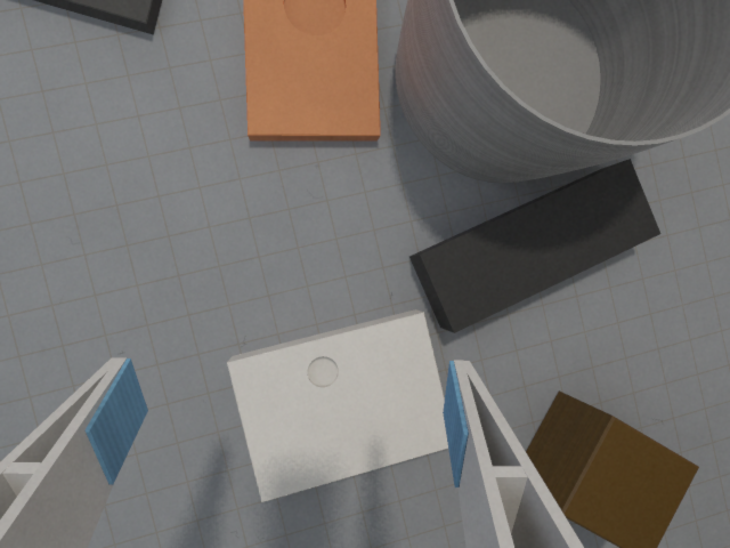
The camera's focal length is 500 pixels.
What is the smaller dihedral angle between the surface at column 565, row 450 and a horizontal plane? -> 90 deg
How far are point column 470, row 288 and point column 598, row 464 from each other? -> 10.1cm
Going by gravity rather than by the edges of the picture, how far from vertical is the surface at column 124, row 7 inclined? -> 90 deg
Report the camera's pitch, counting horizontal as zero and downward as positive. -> 83 deg
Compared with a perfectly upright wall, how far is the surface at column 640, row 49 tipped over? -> 5 deg
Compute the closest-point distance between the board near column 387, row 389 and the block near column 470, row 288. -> 0.9cm
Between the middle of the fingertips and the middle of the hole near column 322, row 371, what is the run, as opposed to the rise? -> 2.8cm
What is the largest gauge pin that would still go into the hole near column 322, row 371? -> 1.6cm
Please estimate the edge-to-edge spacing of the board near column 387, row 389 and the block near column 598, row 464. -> 4.6cm
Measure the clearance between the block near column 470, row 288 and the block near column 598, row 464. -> 6.2cm
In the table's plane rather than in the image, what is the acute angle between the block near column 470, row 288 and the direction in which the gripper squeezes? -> 25 deg
